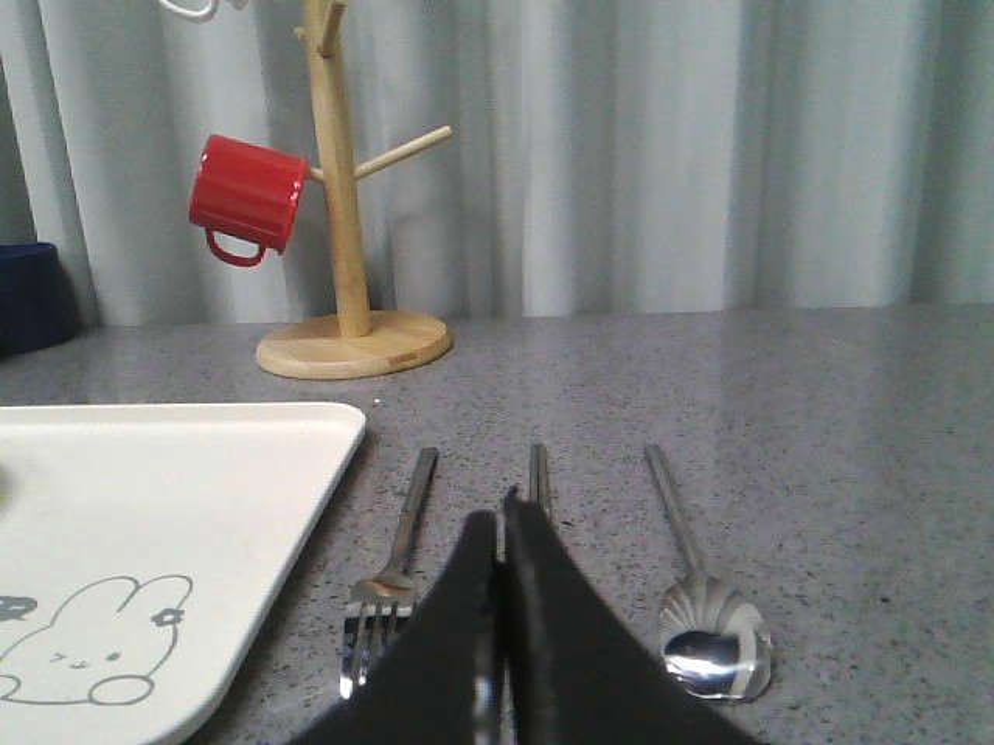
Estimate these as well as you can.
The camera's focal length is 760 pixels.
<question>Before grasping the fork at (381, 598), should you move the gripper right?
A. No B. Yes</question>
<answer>A</answer>
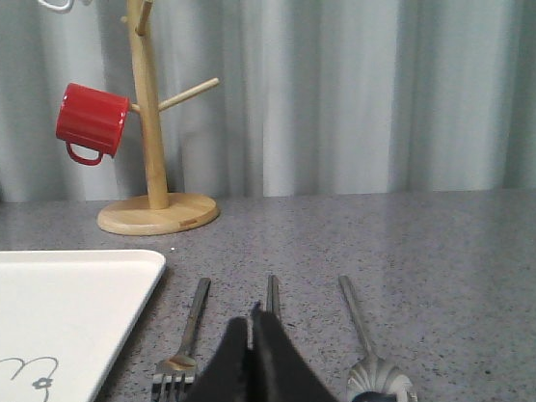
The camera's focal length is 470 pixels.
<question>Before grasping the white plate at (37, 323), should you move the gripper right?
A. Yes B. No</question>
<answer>B</answer>
